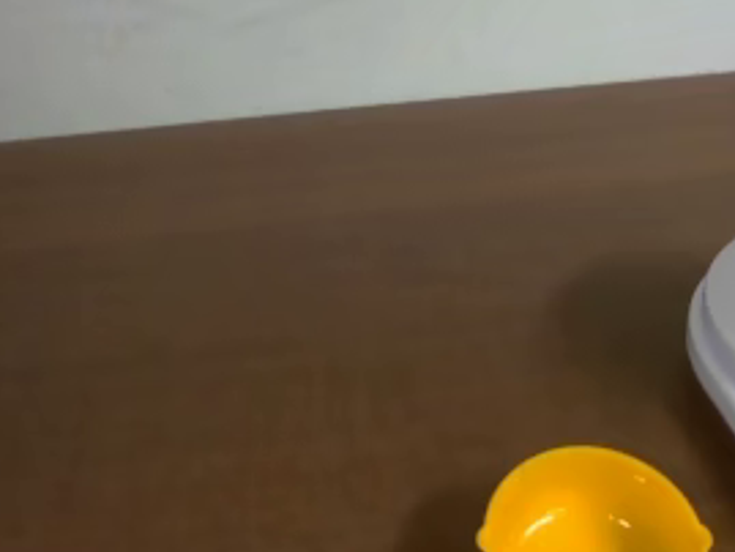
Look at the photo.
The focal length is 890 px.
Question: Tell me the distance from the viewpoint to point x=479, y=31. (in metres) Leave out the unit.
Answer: 0.605

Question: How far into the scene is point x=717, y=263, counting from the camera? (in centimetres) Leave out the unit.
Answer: 37.4

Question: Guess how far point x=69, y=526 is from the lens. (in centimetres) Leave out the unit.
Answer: 32.6

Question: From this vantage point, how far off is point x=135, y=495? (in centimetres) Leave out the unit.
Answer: 33.7

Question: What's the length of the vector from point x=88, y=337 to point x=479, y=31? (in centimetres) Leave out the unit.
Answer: 34.2

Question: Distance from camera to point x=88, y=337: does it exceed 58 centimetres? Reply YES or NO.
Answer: NO

